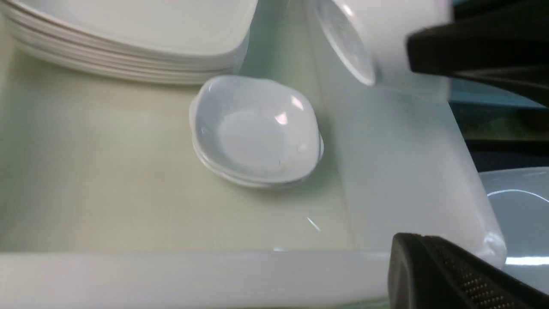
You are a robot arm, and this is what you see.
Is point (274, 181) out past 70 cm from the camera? no
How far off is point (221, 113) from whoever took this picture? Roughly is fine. 39 cm
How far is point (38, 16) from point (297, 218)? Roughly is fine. 29 cm
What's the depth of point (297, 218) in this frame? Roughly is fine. 38 cm
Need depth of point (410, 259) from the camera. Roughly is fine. 9 cm
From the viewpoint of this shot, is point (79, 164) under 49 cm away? yes
